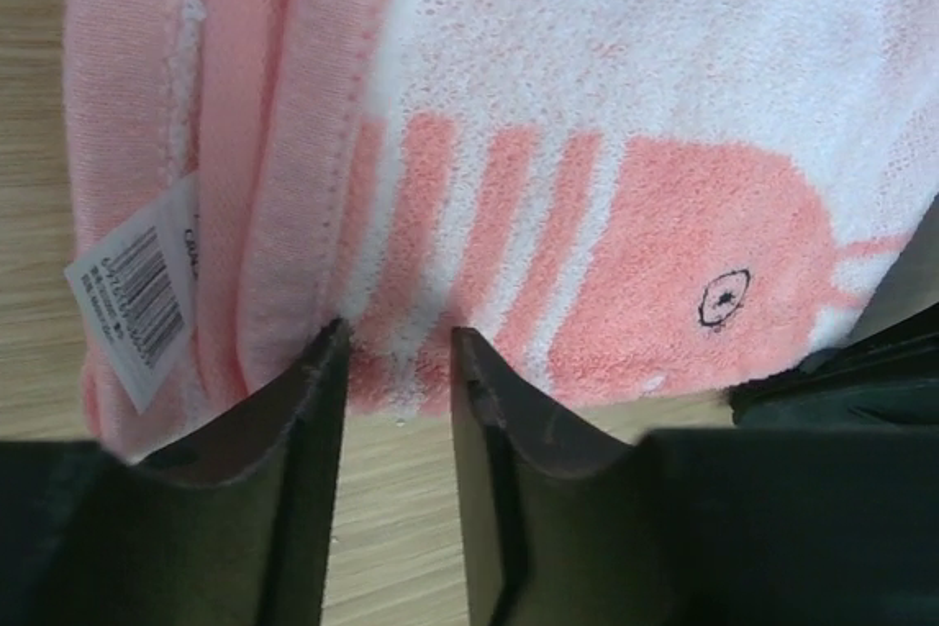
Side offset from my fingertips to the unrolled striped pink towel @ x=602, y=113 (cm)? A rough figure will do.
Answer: 5 centimetres right
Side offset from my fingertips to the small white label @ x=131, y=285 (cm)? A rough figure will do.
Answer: 5 centimetres left
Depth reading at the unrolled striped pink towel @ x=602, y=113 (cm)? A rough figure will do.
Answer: 14 centimetres
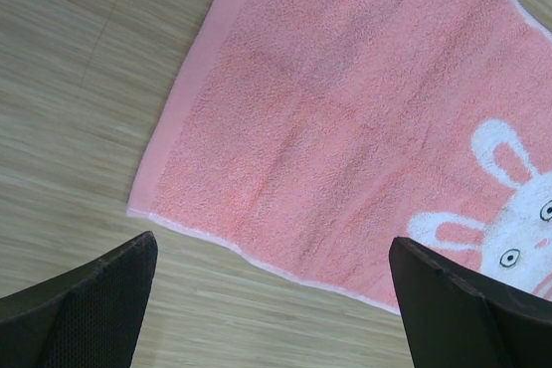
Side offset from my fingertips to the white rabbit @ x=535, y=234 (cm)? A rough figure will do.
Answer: 23 centimetres right
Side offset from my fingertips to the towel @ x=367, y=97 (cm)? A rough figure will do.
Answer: 6 centimetres right
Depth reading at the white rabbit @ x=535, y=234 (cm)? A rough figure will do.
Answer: 35 centimetres
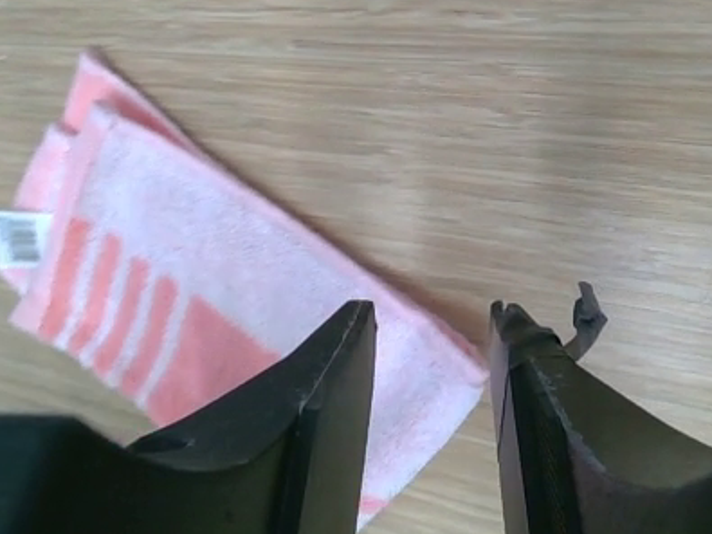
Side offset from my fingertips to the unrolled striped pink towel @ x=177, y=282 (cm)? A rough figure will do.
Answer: 12 centimetres left
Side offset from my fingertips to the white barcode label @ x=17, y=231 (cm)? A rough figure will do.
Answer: 21 centimetres left
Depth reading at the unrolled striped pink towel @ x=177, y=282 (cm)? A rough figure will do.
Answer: 32 centimetres
